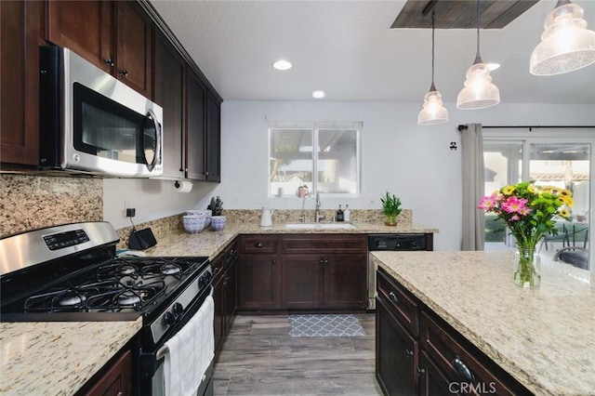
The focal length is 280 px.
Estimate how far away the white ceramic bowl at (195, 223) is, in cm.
269.9
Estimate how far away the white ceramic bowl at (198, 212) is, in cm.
292.4
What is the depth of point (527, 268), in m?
1.199
